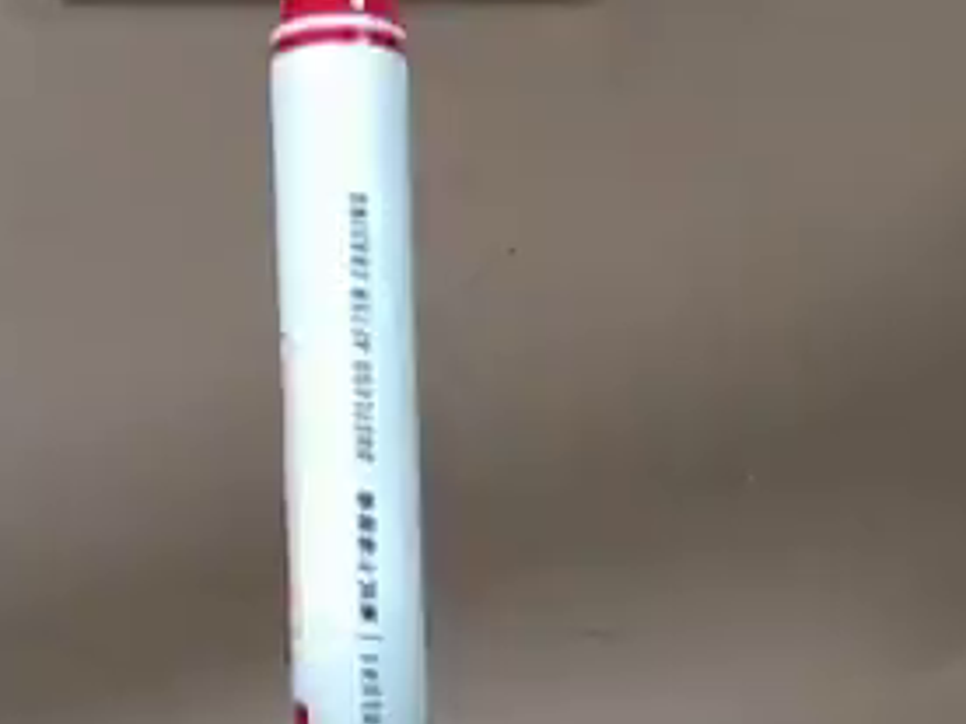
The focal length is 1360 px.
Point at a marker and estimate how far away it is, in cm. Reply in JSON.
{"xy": [334, 54], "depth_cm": 14.7}
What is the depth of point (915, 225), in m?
0.607
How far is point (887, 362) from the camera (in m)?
0.628
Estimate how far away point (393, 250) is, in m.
0.148
